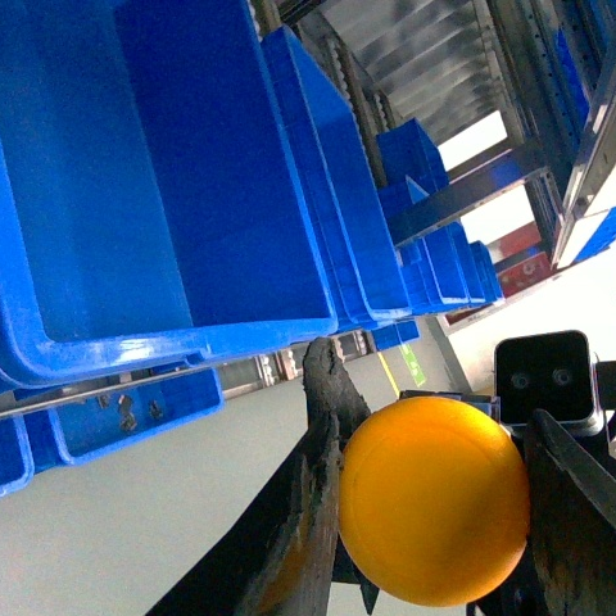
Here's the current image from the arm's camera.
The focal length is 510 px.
How far sideways, vertically and forward or back is the yellow button @ (434,502) from the tool tip?
=> Right by 0 mm, down by 3 mm, back by 17 mm
